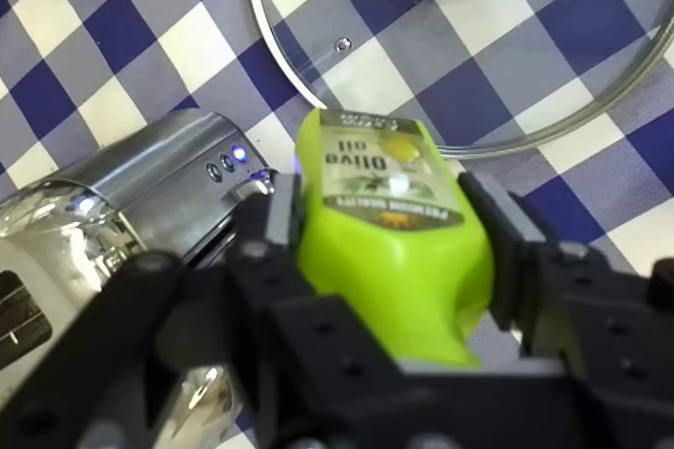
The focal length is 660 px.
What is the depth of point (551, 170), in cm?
39.3
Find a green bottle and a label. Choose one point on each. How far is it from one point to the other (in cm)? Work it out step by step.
Green bottle: pixel (392, 242), depth ≈ 13.5 cm
Label: pixel (384, 180), depth ≈ 15.8 cm
Gap across the image ≈ 1.2 cm
Depth gap = 15.8 - 13.5 = 2.3 cm
Straight-line distance = sqrt(gap across the image^2 + depth gap^2) = sqrt(1.2^2 + 2.3^2) = 2.6 cm
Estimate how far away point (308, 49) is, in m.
0.418
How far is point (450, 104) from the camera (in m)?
0.400
